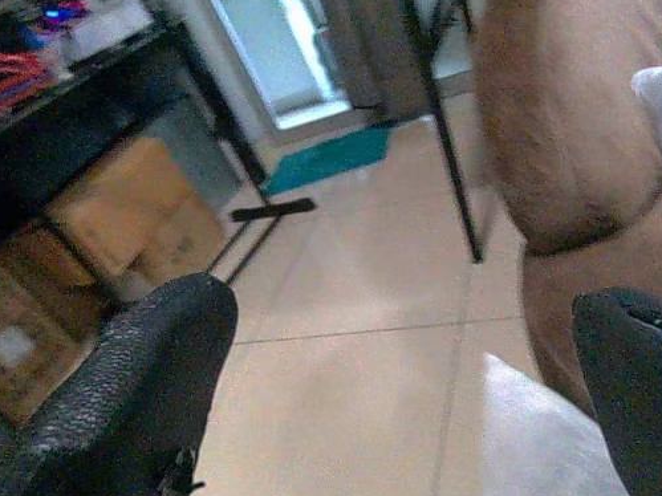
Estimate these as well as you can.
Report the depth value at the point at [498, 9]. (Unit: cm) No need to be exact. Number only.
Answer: 59
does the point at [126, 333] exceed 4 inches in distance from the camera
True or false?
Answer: False
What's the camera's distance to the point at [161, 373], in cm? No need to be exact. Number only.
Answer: 7
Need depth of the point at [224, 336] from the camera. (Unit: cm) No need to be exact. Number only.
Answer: 10
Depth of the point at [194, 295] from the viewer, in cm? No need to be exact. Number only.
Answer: 9
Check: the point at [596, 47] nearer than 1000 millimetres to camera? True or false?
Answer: True
